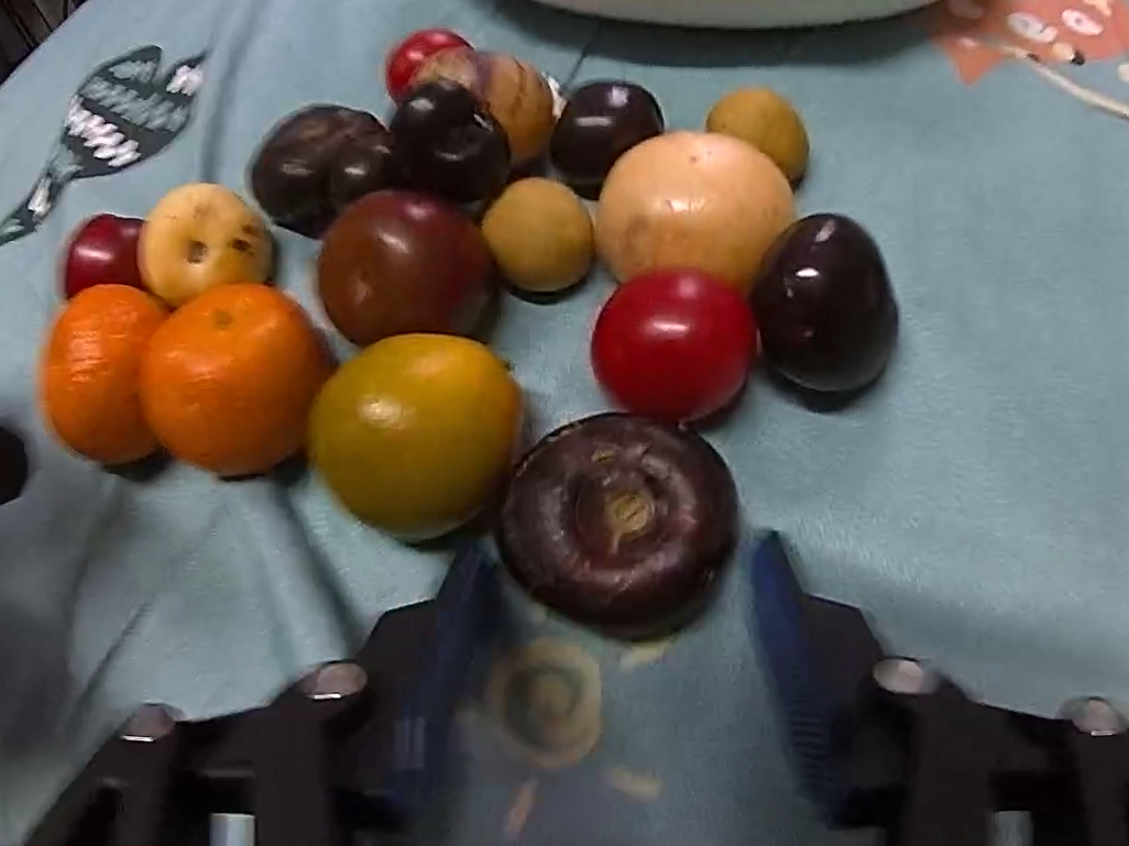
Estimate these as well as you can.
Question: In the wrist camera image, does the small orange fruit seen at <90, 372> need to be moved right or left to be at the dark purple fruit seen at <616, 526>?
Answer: Right

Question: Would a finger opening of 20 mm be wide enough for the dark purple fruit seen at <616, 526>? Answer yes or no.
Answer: No

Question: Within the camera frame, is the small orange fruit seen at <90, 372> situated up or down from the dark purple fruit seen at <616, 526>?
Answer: Up

